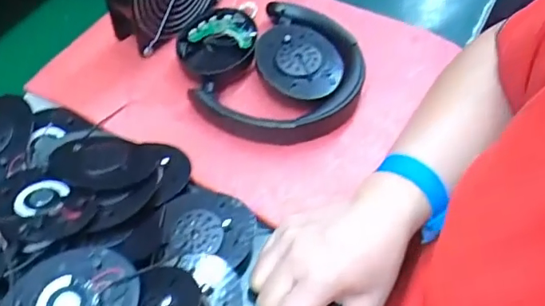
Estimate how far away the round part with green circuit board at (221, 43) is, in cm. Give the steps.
Edge pixels: (176, 41), (255, 41)
Actual size ≈ 7.5 cm
Size in the image = 255 − 176 = 79 px
Focal length ≈ 530 px
Depth = focal length × actual size ÷ size in the image = 530 × 7.5 ÷ 79 = 50.3 cm
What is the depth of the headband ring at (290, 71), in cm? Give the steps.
Edge pixels: (338, 23), (237, 136)
Actual size ≈ 13.5 cm
Size in the image = √((338 − 237)² + (136 − 23)²) = 152 px
Depth = focal length × actual size ÷ size in the image = 530 × 13.5 ÷ 152 = 47.1 cm
